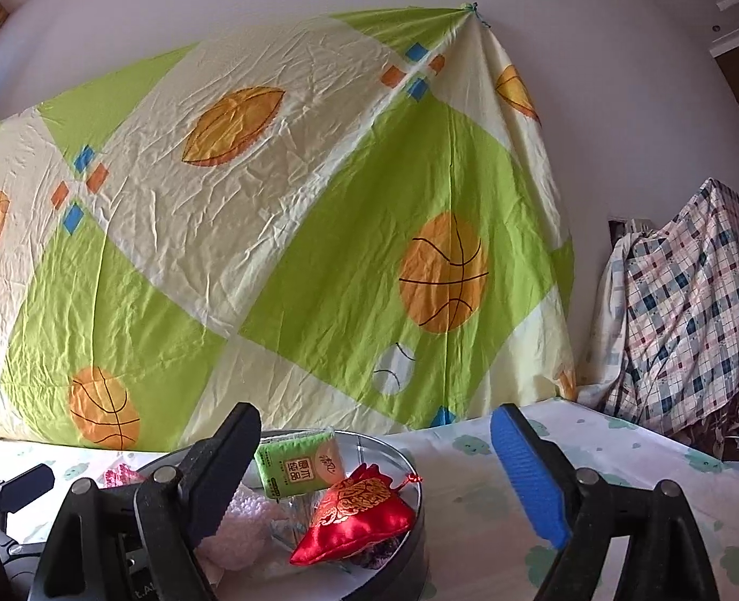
Measured in 3D, the distance from the point at (297,127) to the red pouch at (358,518) is 18 inches.
Of the point at (205,88) and the red pouch at (358,518), the shallower in depth is the red pouch at (358,518).
The depth at the point at (545,296) is 17 inches.
Of the point at (297,127) and the point at (576,282), the one with the larger depth is the point at (576,282).
The distance between the camera and the point at (125,441) comes out to 15 inches.
